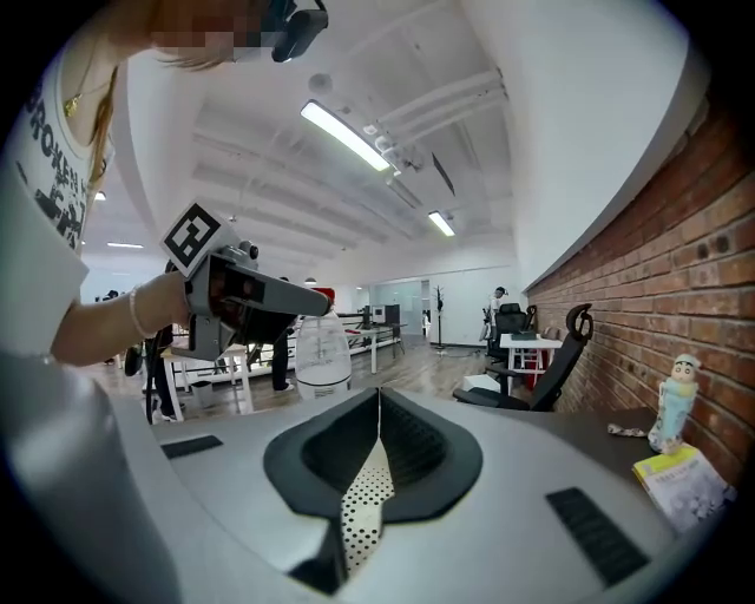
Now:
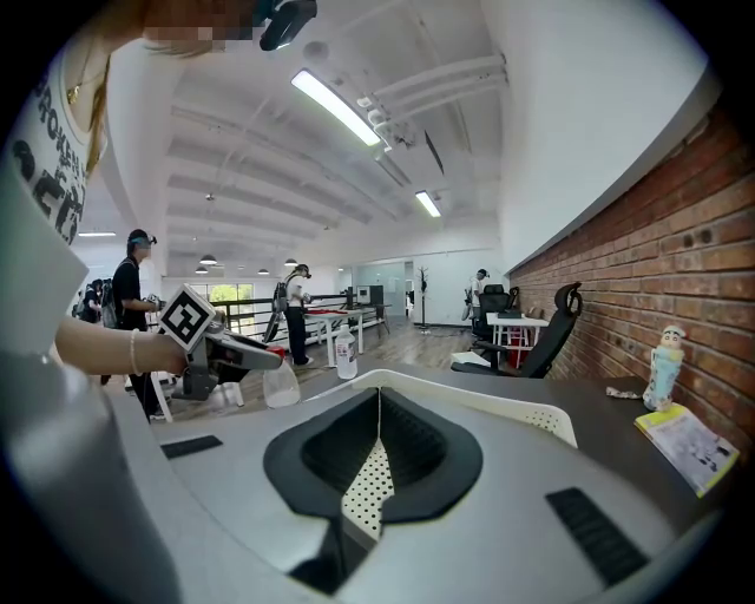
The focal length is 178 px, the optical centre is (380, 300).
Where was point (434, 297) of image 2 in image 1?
[451, 317]
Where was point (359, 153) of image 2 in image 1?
[371, 178]
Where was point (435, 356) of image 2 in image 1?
[449, 379]
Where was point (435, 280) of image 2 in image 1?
[452, 299]
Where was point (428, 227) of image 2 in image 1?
[444, 246]
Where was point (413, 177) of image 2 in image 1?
[424, 199]
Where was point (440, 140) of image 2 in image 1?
[449, 161]
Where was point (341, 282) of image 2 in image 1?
[359, 301]
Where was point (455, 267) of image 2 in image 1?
[473, 285]
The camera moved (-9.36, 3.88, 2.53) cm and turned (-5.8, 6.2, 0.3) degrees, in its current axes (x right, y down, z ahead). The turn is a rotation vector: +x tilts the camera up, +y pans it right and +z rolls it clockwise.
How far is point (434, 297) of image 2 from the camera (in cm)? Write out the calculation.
In image 1: (451, 317)
Lens distortion: small
Corrected for the turn = (451, 317) rotated by (5.8, -6.2, -0.3) degrees = (429, 298)
Parallax in x = 429 - 434 = -5 px, too small to triangulate
Depth by eye ≈ 484.1 cm
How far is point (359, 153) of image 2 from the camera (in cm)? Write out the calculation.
In image 1: (371, 178)
Lens distortion: too large to triangulate
Depth by eye ≈ 253.3 cm
